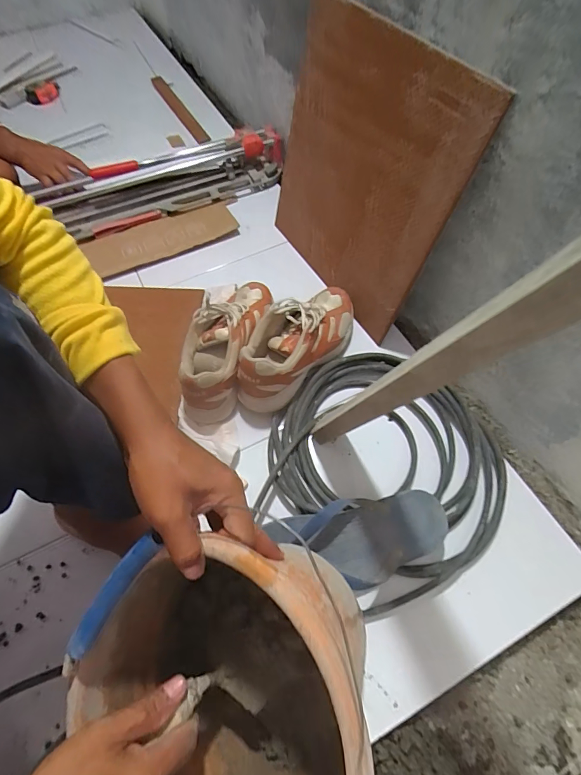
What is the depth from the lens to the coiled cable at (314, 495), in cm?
60.3
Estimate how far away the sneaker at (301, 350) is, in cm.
66.4
